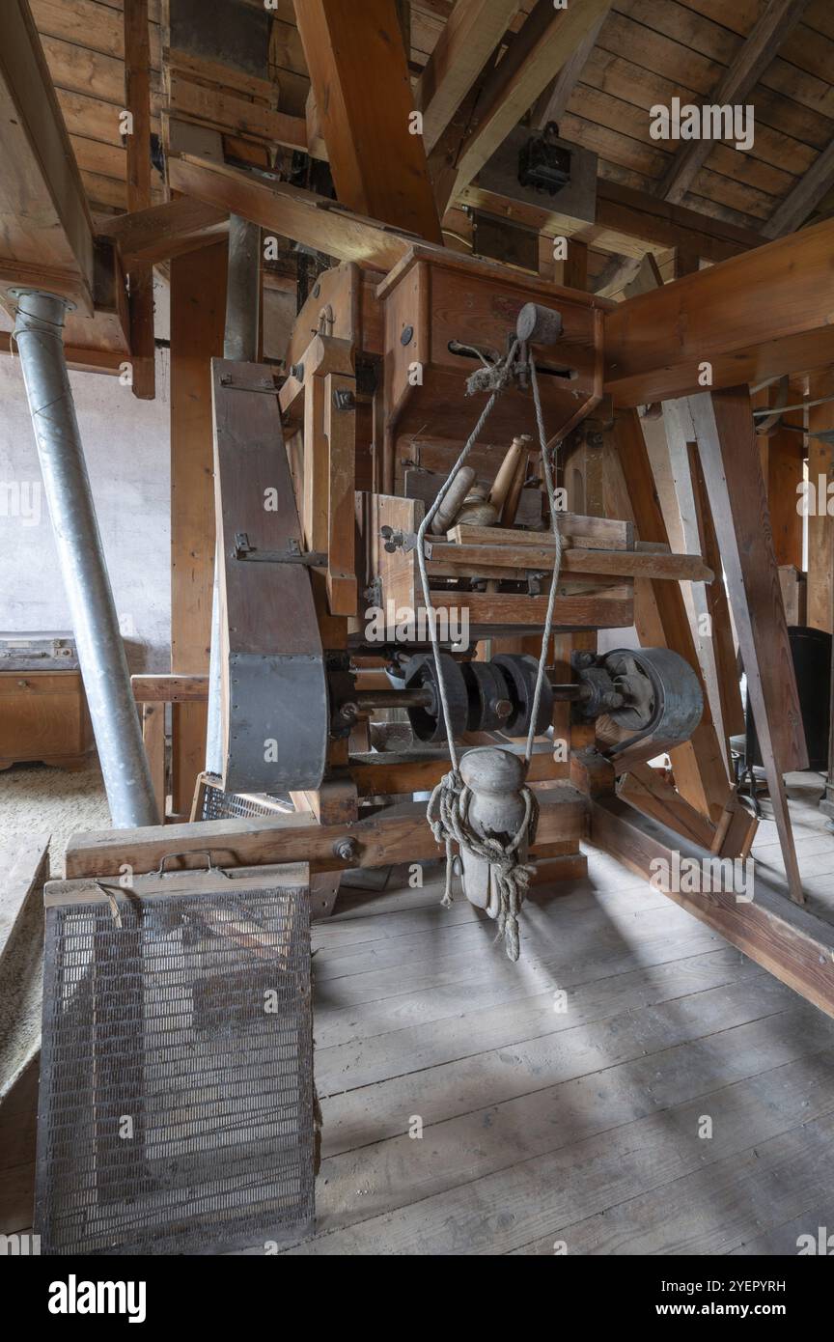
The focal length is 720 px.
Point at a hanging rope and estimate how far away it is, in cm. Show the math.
Position in the image: (455, 785)
Edge pixels: (509, 952), (514, 345)
Apparent size = sqrt((514 - 509)^2 + (952 - 345)^2) = 607 px
Actual size ≈ 107.4 cm
Distance = focal length * actual size / apparent size = 720 * 107.4 / 607 = 127.4 cm
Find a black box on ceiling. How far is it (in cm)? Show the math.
Position in the image: (544, 171)
Edge pixels: (486, 161), (596, 188)
Apparent size = sqrt((596 - 486)^2 + (188 - 161)^2) = 113 px
Actual size ≈ 37.7 cm
Distance = focal length * actual size / apparent size = 720 * 37.7 / 113 = 240.2 cm
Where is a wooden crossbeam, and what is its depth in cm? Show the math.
Position in the image: (293, 839)
Edge pixels: (69, 855), (583, 819)
Apparent size = sqrt((583 - 69)^2 + (855 - 819)^2) = 515 px
Actual size ≈ 113.6 cm
Distance = focal length * actual size / apparent size = 720 * 113.6 / 515 = 158.8 cm
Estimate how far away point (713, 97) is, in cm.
343.8
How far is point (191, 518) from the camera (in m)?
2.882
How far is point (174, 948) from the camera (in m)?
1.471
